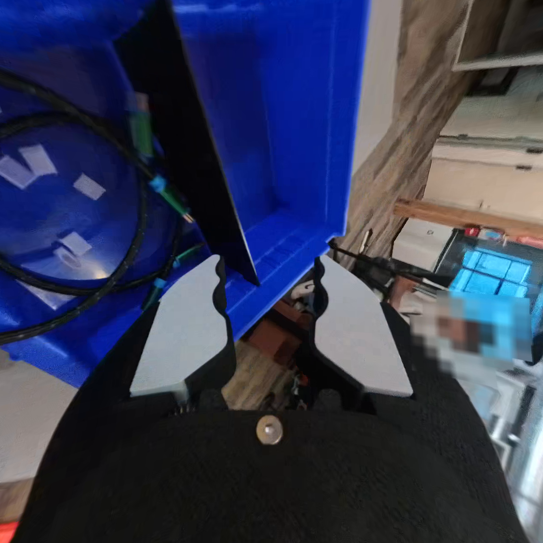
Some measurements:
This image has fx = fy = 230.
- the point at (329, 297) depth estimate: 95mm
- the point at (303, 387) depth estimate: 2900mm
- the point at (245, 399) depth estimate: 2127mm
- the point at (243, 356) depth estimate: 1801mm
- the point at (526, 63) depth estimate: 2376mm
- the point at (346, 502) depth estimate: 40mm
